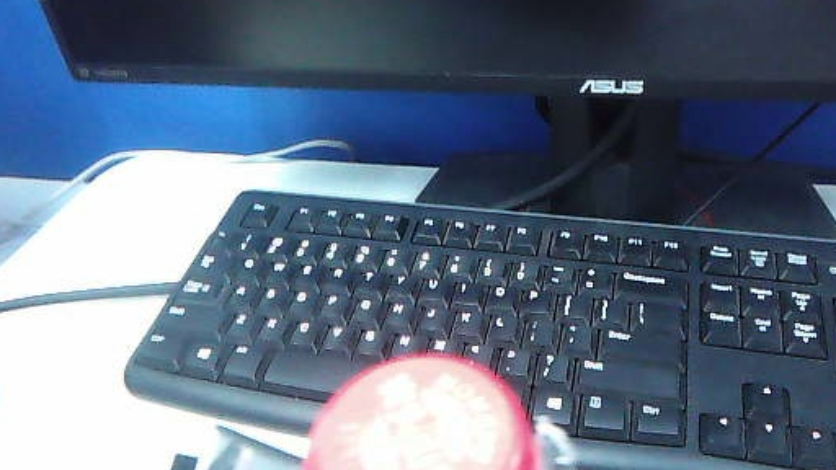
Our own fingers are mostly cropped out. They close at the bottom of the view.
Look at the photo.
The fingertips would draw level with the black keyboard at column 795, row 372 after a forward move of 19 cm.
In the photo, the black keyboard is found to the right of the gripper.
